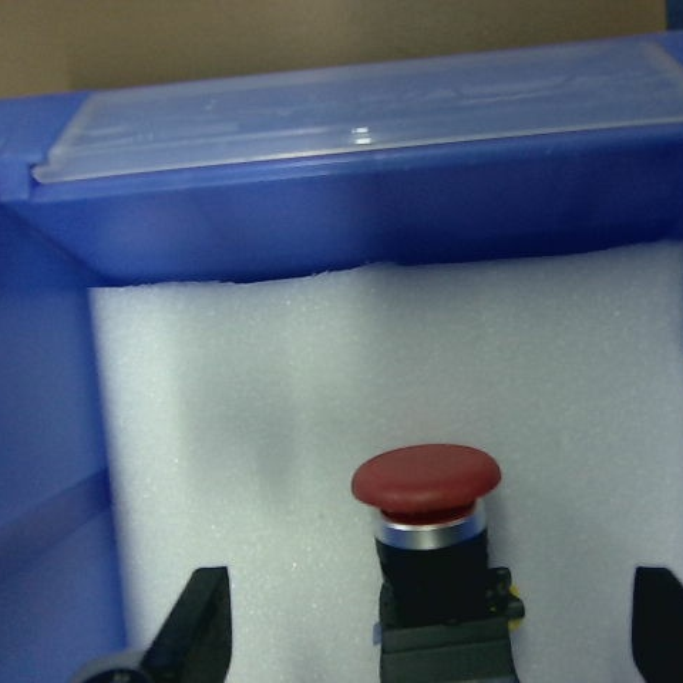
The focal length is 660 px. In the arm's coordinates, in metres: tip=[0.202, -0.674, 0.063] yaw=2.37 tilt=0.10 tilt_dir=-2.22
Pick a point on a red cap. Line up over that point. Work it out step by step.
Red cap: at (431, 483)
Where the gripper would land: (437, 577)
Gap right in the picture ≈ -0.001 m
Gap up in the picture ≈ 0.024 m
Picture right, in the arm's axes = (cos(yaw), sin(yaw)) = (cos(2.37), sin(2.37)) = (-0.717, 0.697)
Picture up, in the arm's axes = (-sin(yaw), cos(yaw)) = (-0.697, -0.717)
Move = gap right × picture right + gap up × picture up = -0.001 × (-0.717, 0.697) + 0.024 × (-0.697, -0.717) = (-0.016, -0.018) m
Target = tip + move = (0.202, -0.674) + (-0.016, -0.018) = (0.186, -0.692) m
Distance to move = √((-0.016)² + (-0.018)²) = 0.024 m
Lined up already (within 0.02 m)? 0.024 ≥ 0.02, so no
